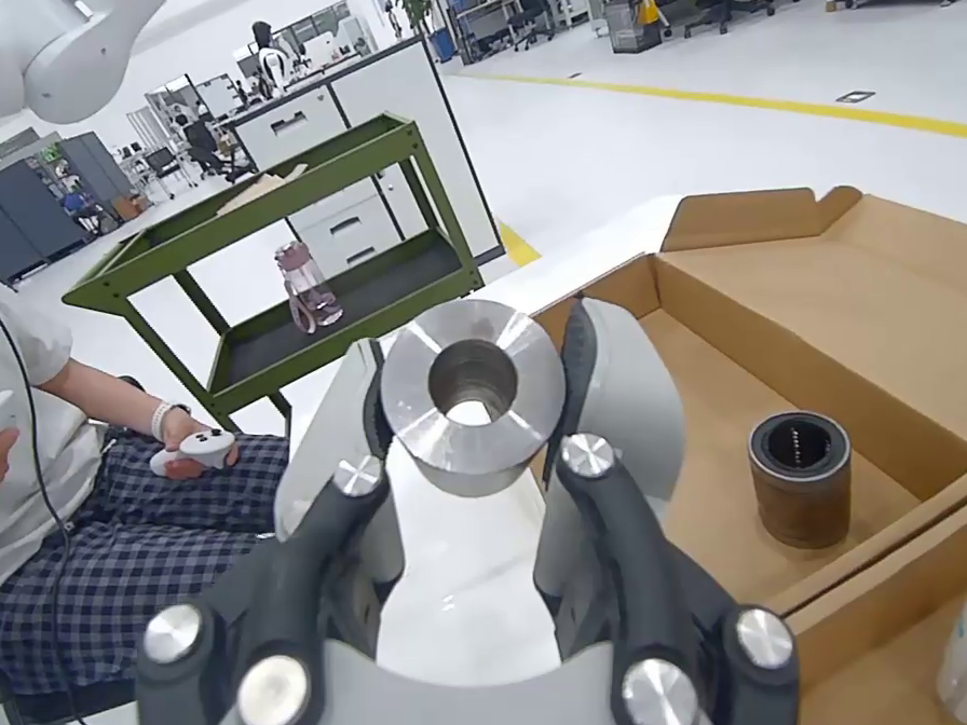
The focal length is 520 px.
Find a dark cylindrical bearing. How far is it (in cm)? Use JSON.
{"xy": [798, 452], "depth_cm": 30.4}
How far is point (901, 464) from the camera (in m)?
0.296
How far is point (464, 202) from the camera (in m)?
2.008
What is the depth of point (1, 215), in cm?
447.0
